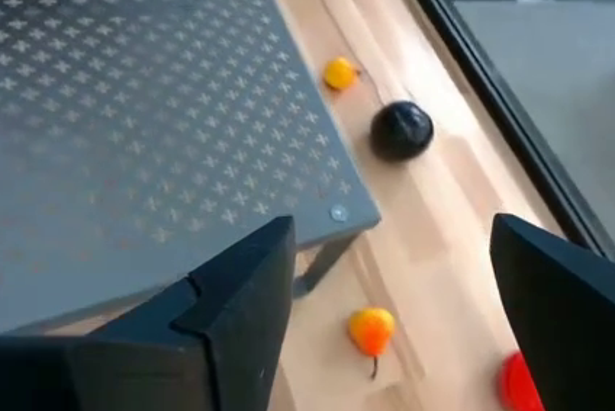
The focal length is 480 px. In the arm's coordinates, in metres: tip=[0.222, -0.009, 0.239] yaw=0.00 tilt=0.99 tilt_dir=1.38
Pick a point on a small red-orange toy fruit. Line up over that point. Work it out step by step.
Small red-orange toy fruit: pixel (370, 321)
Spot straight below the gripper: (304, 355)
Offset right in the picture ≈ 0.067 m
Offset up in the picture ≈ 0.052 m
Picture right, in the arm's axes = (cos(yaw), sin(yaw)) = (cos(0.00), sin(0.00)) = (1.000, 0.000)
Picture up, in the arm's axes = (-sin(yaw), cos(yaw)) = (0.000, 1.000)
Move = offset right * picture right + offset up * picture up = 0.067 * (1.000, 0.000) + 0.052 * (0.000, 1.000) = (0.067, 0.052) m
Goal = tip + move = (0.222, -0.009) + (0.067, 0.052) = (0.289, 0.043) m
Distance to move = sqrt(0.067^2 + 0.052^2) = 0.085 m
Lined up already (within 0.02 m)? 0.085 >= 0.02, so no
